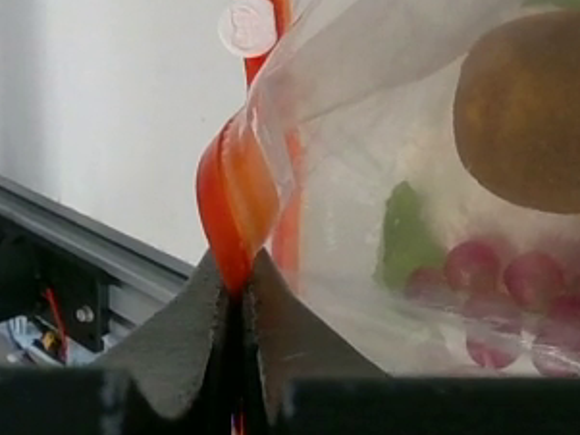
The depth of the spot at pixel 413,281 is 0.305 m.
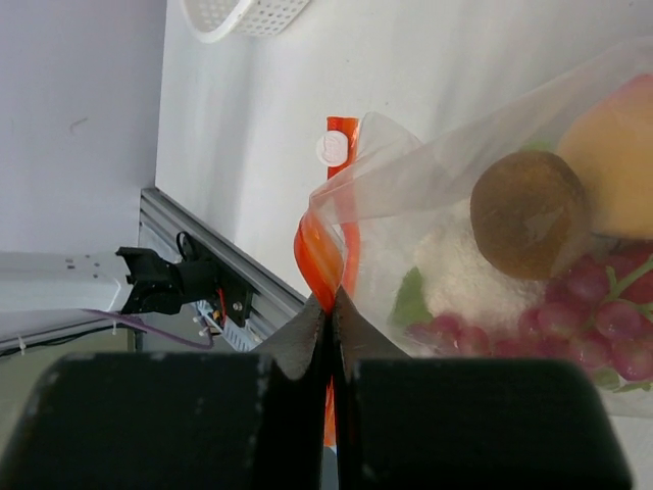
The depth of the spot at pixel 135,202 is 0.823 m.
